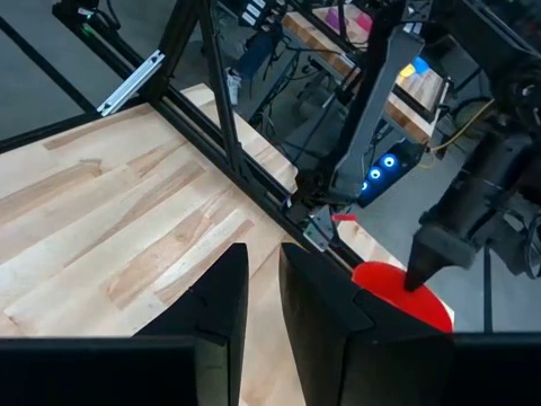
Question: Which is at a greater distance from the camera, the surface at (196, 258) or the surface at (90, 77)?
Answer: the surface at (90, 77)

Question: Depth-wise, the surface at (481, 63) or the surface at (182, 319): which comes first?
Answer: the surface at (182, 319)

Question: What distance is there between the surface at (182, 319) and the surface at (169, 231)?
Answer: 20.0 inches

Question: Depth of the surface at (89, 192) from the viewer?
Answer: 20.2 inches

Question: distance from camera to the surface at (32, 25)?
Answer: 74.2 inches

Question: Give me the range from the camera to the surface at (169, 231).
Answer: 21.7 inches

